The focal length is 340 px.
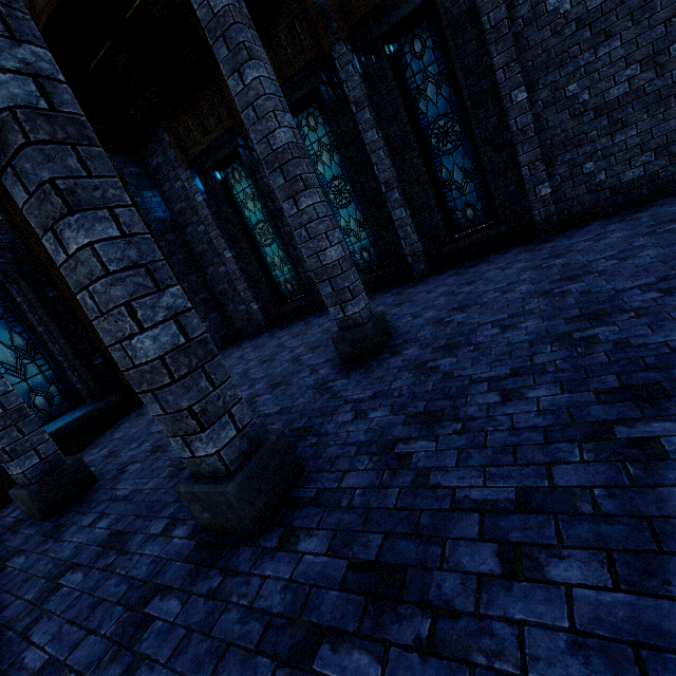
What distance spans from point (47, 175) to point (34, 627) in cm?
341

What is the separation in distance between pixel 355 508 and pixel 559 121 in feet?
27.4

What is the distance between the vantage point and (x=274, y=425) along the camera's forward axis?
14.3 ft

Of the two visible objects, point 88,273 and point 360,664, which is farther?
point 88,273

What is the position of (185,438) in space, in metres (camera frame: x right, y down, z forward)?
(-1.15, 0.76, 2.55)

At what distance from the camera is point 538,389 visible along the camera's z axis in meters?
2.81

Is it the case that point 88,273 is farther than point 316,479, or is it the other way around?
point 316,479

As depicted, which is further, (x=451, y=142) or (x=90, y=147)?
(x=451, y=142)

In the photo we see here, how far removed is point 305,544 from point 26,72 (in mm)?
3440

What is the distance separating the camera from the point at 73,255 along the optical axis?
7.14ft

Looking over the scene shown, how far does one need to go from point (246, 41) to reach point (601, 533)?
227 inches

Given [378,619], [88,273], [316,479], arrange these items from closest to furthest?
[378,619]
[88,273]
[316,479]

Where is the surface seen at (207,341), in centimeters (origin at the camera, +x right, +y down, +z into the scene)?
(-102, 3, 264)

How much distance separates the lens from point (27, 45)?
6.77ft

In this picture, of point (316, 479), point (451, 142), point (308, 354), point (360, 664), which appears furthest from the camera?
point (451, 142)

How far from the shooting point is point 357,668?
5.02 feet

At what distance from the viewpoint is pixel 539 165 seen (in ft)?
23.6

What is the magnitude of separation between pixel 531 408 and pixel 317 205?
11.9ft

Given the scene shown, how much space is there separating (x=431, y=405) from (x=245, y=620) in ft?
7.14

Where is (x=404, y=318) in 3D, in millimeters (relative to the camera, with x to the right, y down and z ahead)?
(1244, -368, 6367)

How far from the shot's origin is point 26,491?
14.5 feet

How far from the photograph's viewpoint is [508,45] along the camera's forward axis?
6.64m

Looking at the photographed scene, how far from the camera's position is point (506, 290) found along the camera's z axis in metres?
5.39
